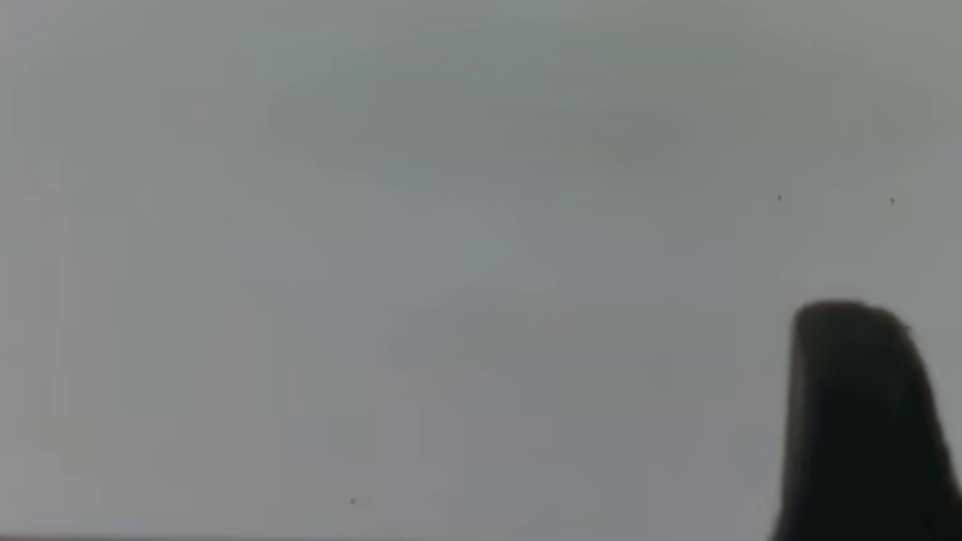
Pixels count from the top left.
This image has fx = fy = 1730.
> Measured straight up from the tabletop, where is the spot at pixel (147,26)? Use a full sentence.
The spot at pixel (147,26) is 0 centimetres above the tabletop.
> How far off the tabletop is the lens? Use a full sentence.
The camera is 45 centimetres above the tabletop.
